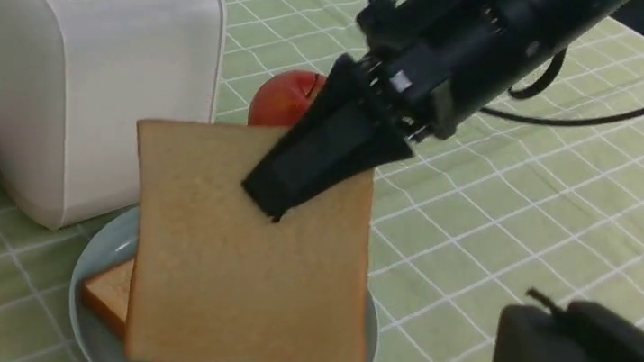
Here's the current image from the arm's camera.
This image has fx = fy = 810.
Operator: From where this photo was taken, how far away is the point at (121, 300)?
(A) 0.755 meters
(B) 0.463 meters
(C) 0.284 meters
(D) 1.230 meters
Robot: (B)
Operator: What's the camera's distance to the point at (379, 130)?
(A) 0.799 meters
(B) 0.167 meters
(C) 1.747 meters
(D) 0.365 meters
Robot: (D)
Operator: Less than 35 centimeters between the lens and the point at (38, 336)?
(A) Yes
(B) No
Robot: (B)
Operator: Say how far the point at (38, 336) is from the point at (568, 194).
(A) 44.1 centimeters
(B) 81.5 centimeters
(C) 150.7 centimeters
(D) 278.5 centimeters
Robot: (A)
